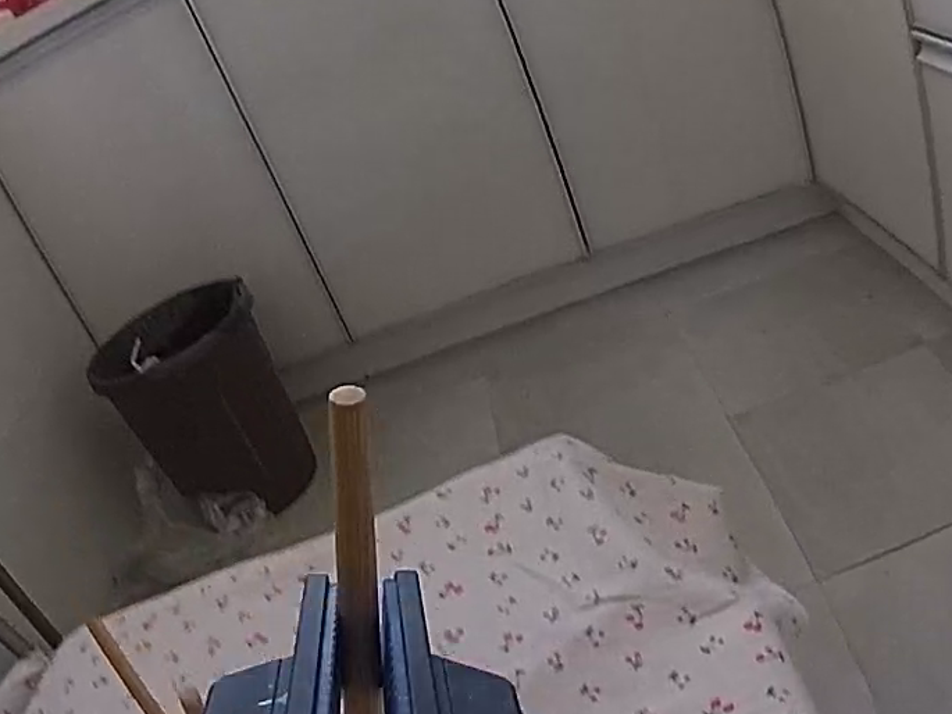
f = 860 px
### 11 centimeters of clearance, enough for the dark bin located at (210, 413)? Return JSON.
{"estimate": false}

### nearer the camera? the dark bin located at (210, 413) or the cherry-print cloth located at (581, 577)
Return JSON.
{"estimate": "cherry-print cloth"}

